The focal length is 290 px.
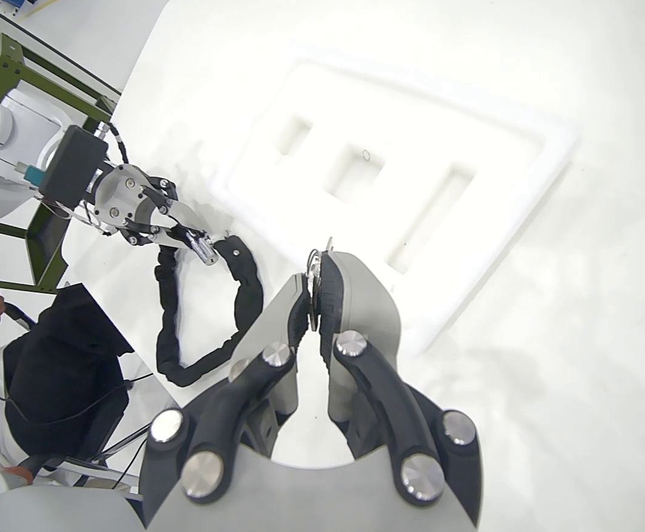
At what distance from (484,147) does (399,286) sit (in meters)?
0.13

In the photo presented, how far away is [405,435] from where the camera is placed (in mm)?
60

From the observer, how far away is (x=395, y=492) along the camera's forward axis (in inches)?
2.10

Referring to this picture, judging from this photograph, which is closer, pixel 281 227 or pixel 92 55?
pixel 281 227

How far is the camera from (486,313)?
0.771ft

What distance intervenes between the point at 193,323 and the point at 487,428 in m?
0.36

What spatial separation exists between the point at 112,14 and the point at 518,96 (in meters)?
4.00

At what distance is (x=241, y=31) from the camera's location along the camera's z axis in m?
0.45

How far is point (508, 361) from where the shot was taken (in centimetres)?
22.2

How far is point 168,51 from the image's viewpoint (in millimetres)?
549

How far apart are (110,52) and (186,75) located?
2.98 m

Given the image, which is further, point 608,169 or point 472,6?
point 472,6

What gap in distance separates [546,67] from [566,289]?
194mm

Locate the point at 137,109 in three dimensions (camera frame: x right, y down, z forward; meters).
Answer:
(-0.366, -0.305, 0.565)

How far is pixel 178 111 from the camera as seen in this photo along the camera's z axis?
1.619ft

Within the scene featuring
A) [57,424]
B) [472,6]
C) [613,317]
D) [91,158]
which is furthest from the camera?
[57,424]

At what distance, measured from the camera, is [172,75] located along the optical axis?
524mm

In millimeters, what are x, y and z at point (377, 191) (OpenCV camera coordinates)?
(48, -66, 264)

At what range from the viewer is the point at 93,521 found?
1.086 feet

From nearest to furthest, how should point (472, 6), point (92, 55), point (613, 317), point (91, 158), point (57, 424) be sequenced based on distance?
point (613, 317) < point (91, 158) < point (472, 6) < point (57, 424) < point (92, 55)

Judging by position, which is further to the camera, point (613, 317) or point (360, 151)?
point (360, 151)

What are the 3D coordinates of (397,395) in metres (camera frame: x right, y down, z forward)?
(0.018, 0.031, 0.068)

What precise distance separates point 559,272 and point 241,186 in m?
0.32
